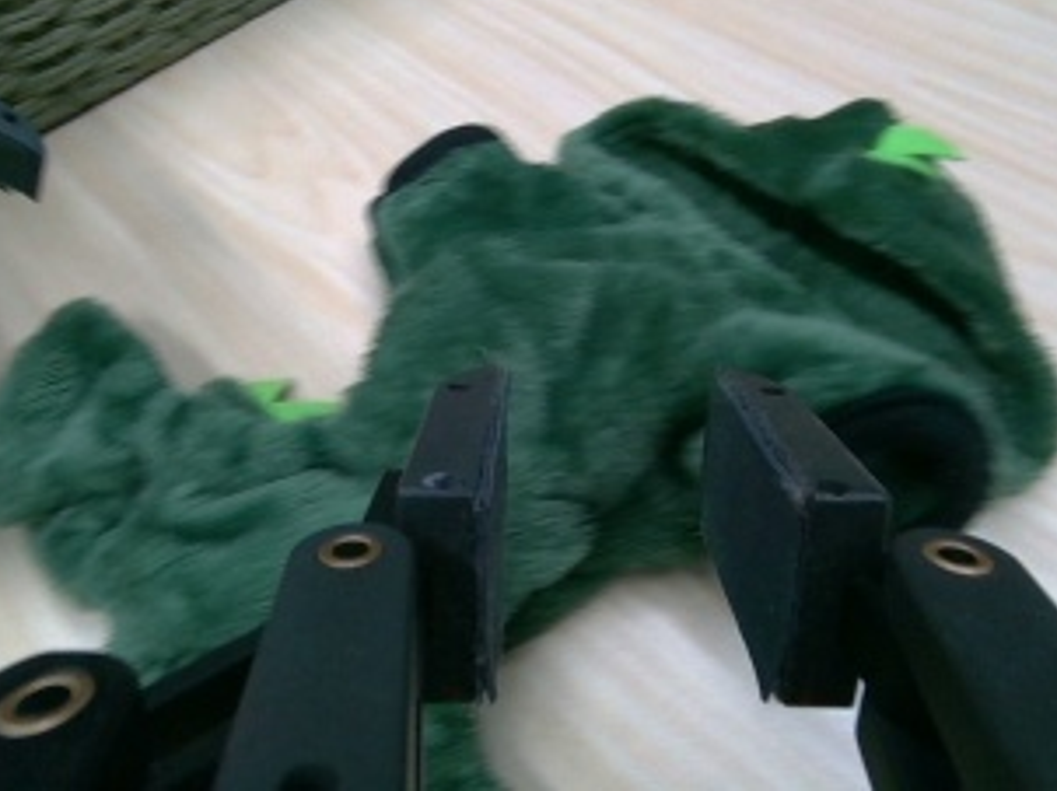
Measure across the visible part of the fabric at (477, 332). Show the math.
True size ≈ 13.0 cm
Opposite edges: (427, 145), (555, 621)
Size in the image = √((555 − 427)² + (621 − 145)²) = 493 px
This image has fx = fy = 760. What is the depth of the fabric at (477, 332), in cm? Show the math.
Distance = focal length × true size ÷ size in the image = 760 × 13.0 ÷ 493 = 20.0 cm
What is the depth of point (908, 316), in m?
0.188
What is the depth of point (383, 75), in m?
0.298
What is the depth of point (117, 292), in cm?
24.8
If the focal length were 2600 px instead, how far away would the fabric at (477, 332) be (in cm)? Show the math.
Distance = focal length × true size ÷ size in the image = 2600 × 13.0 ÷ 493 = 68.6 cm
